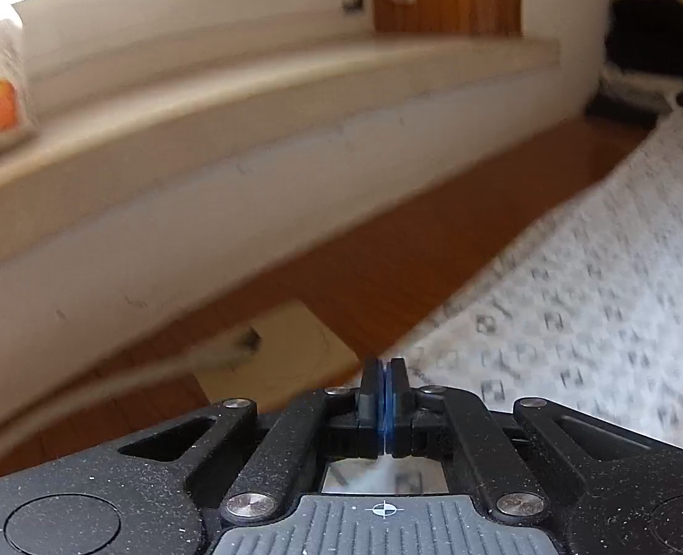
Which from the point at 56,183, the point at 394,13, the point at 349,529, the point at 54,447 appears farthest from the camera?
the point at 394,13

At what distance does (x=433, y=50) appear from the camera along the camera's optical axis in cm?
26.1

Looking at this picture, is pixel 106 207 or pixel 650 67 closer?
pixel 106 207

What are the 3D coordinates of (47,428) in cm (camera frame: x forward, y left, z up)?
(17.5, 13.8, -7.1)

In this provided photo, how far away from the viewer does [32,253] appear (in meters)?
0.171

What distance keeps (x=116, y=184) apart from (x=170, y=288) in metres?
0.087

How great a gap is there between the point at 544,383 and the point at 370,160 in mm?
189

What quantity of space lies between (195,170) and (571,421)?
15.9 cm

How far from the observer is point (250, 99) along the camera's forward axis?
18.2 cm

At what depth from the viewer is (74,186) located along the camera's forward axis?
14.3 centimetres

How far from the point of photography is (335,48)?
0.287m

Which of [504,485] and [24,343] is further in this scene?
[24,343]

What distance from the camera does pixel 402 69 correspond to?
0.777ft

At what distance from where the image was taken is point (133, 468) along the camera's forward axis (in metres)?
0.068

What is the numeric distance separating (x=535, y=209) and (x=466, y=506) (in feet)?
0.979

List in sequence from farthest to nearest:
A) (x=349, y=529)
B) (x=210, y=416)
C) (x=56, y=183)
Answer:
(x=56, y=183), (x=210, y=416), (x=349, y=529)

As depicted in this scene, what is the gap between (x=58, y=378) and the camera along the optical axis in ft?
0.645

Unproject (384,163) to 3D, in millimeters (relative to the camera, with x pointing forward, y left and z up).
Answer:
(312, -29, 79)

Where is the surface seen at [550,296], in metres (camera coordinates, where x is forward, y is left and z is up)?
(0.216, -0.105, -0.010)

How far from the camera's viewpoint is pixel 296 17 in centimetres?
32.4

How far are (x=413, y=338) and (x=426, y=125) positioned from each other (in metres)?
0.185

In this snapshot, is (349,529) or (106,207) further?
(106,207)

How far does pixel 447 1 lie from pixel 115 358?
1.125ft
